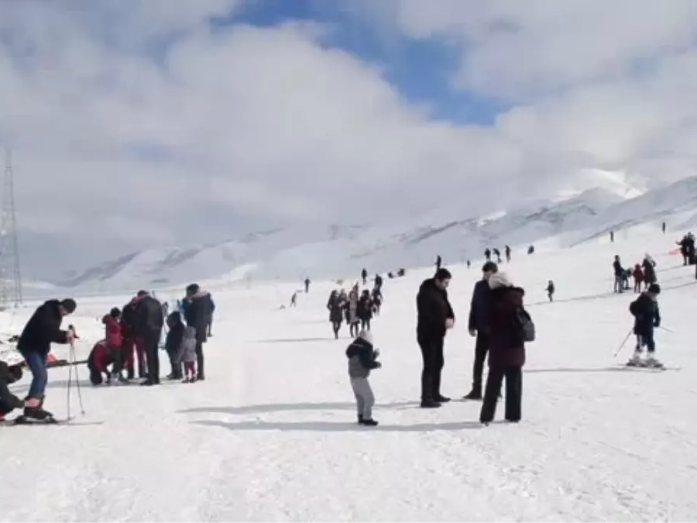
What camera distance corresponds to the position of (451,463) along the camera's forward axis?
6868 millimetres

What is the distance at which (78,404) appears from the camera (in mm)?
12344

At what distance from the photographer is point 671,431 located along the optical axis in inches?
306

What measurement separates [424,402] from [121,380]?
7.44 meters

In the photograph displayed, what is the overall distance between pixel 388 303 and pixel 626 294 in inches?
579

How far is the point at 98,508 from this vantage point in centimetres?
608

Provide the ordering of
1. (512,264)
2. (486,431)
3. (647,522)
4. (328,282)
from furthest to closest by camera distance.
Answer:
(328,282), (512,264), (486,431), (647,522)

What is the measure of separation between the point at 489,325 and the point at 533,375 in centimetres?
479

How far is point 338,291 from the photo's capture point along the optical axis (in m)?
28.8

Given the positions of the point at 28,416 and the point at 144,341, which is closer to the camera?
the point at 28,416

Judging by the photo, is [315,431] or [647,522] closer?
[647,522]

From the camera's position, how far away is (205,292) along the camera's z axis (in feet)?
54.2

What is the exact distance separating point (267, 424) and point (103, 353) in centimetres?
688

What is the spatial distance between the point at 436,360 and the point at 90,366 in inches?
319

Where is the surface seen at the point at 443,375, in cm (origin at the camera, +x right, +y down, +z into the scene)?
(180, 216, 1415)

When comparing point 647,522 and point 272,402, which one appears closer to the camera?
point 647,522

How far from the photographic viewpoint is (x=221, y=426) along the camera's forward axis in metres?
9.43

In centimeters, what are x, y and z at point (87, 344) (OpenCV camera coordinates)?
(-1022, 326, 3005)

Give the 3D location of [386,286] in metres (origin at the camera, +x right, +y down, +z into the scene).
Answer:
(2.75, 1.81, 54.49)

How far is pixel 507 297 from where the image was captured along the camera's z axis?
8.42 metres

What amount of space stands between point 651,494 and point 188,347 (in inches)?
421

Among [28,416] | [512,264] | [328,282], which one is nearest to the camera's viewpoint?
[28,416]

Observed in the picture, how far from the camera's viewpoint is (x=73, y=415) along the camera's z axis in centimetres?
1111
